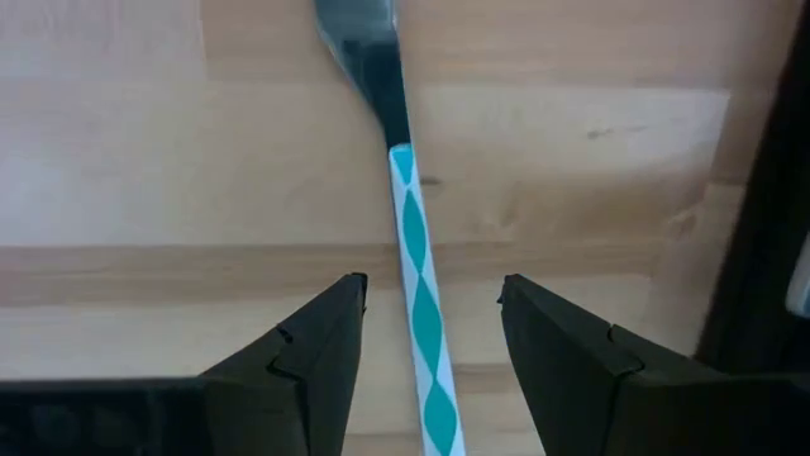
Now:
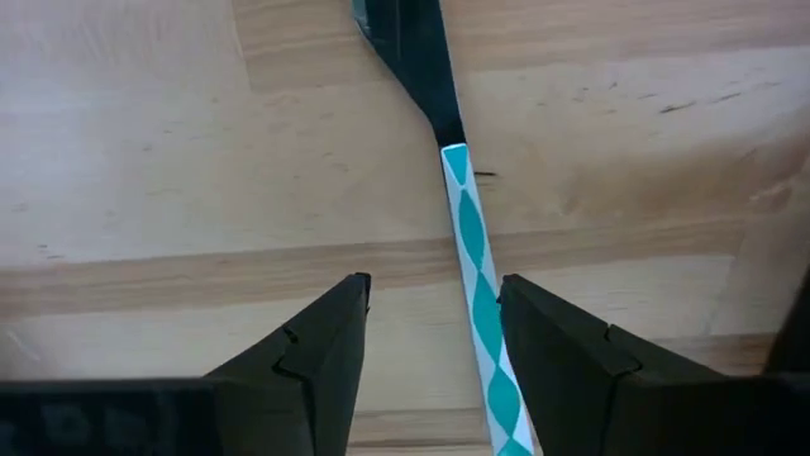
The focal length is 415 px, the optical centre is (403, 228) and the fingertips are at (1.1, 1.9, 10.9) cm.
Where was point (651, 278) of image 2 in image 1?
[579, 294]
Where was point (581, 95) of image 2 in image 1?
[519, 114]
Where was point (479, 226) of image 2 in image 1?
[422, 231]
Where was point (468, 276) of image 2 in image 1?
[409, 283]
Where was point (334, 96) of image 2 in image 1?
[289, 92]
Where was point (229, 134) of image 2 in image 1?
[179, 120]
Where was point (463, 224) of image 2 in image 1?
[407, 228]
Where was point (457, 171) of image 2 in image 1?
[404, 172]
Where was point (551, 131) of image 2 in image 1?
[491, 145]
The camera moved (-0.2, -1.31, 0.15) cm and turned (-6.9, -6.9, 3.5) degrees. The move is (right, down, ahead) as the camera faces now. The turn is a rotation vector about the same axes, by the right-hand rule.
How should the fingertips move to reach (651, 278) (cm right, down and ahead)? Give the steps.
Match in image 1: (579, 294)
Lens distortion: small
Without the rotation = (579, 294) rotated by (6.9, 6.9, -3.5) degrees = (642, 233)
Shift in y = 233 − 278 = -45 px
Pixels from centre = 233 − 228 = 5 px
Depth = (focal length × move down − pixels from centre × move ahead) ÷ shift = (415 × (-1.31) − 5 × 0.15) ÷ (-45) = (-543.65 − 0.75) ÷ (-45) = -544.4 ÷ (-45) = 12.1 cm
Right of the camera = (x − centre x) × depth ÷ focal length = (651 − 403) × 12.1 ÷ 415 = 7.2 cm
Down from the camera = (y − centre y) × depth ÷ focal length = (278 − 228) × 12.1 ÷ 415 = 1.5 cm
From the fingertips = (right, down, depth) − fingertips = (7.2, 1.5, 12.1) − (1.1, 1.9, 10.9) = (6.1, -0.4, 1.2) cm
If I closed now, would that point be between the fingertips? no
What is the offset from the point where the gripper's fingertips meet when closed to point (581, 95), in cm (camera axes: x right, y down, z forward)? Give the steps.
Match in image 1: (519, 114)
Lens distortion: small
Without the rotation = (519, 114) rotated by (6.9, 6.9, -3.5) degrees = (572, 43)
Shift in y = 43 − 95 = -52 px
Pixels from centre = 43 − 228 = -185 px
Depth = (focal length × move down − pixels from centre × move ahead) ÷ shift = (415 × (-1.31) − (-185) × 0.15) ÷ (-52) = (-543.65 − (-27.75)) ÷ (-52) = -515.9 ÷ (-52) = 9.9 cm
Right of the camera = (x − centre x) × depth ÷ focal length = (581 − 403) × 9.9 ÷ 415 = 4.2 cm
Down from the camera = (y − centre y) × depth ÷ focal length = (95 − 228) × 9.9 ÷ 415 = -3.2 cm
From the fingertips = (right, down, depth) − fingertips = (4.2, -3.2, 9.9) − (1.1, 1.9, 10.9) = (3.1, -5.1, -1.0) cm
If I closed now, would that point be between the fingertips? no
